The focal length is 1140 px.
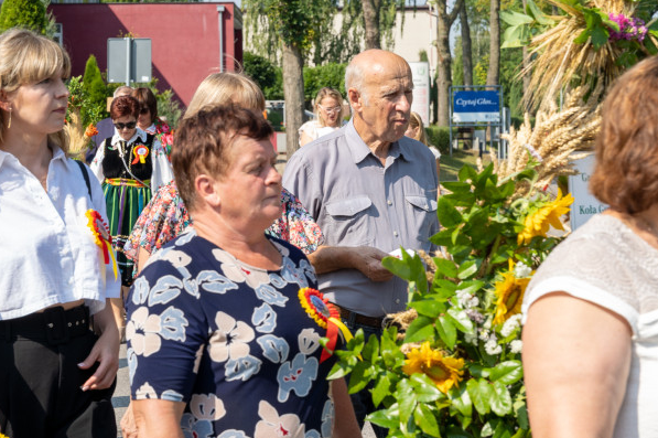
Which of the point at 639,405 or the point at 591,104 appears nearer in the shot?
the point at 639,405

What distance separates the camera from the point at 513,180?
286 cm

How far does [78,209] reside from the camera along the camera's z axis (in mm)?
3456

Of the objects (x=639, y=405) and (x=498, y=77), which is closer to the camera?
(x=639, y=405)

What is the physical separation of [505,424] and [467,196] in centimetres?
57

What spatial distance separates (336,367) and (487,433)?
40 centimetres

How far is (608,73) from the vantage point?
306 cm

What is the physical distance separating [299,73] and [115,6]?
24652 mm

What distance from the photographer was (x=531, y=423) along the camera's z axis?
6.19 ft

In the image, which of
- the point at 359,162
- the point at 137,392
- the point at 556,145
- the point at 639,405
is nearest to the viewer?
the point at 639,405

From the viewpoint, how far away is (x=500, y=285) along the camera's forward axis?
272 centimetres

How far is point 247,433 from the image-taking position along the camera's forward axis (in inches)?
98.9

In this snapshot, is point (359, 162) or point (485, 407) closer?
point (485, 407)

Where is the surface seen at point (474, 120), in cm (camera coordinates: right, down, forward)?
(264, -178, 2073)

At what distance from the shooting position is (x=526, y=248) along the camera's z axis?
2.82m

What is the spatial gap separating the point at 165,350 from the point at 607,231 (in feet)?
3.25

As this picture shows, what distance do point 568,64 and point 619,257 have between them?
1234mm

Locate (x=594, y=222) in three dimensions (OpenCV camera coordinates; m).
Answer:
(0.47, 0.01, 2.02)

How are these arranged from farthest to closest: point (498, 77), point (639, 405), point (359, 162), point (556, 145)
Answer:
point (498, 77) → point (359, 162) → point (556, 145) → point (639, 405)

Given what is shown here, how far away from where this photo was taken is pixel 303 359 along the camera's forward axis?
2589mm

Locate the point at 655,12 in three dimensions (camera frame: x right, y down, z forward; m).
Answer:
(0.94, -0.59, 3.32)

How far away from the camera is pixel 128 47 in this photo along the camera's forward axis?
559 inches

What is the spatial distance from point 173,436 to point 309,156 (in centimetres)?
202
